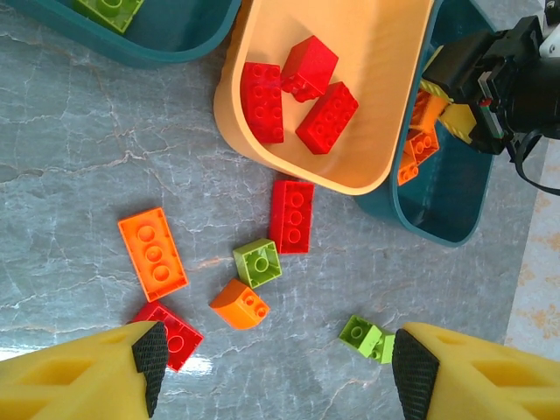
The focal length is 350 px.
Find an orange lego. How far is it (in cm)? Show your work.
Location: (146, 234)
Edge pixels: (139, 214), (168, 293)
Size in the image = sqrt((168 - 139)^2 + (293 - 214)^2) = 84 px
Real size ≈ 6.2 cm
Depth = focal length * real size / size in the image = 350 * 6.2 / 84 = 25.8 cm
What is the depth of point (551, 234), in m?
0.615
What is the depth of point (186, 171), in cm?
27.2
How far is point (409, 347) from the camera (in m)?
0.084
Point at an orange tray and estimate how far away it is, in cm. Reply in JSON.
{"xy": [374, 35], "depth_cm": 35.1}
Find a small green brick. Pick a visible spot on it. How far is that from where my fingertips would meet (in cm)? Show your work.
Where the fingertips would meet: at (280, 338), depth ≈ 9.4 cm
Small green brick: at (257, 262), depth ≈ 29.7 cm
Forward = object depth - fingertip depth = 29.7 - 9.4 = 20.3 cm
Right of the fingertips ≈ -1.7 cm
Down from the fingertips ≈ 0.9 cm
Total distance = sqrt(forward^2 + right^2 + down^2) = sqrt(20.3^2 + (-1.7)^2 + 0.9^2) = 20.4 cm
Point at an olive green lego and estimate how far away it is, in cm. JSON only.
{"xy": [114, 15], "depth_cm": 21.8}
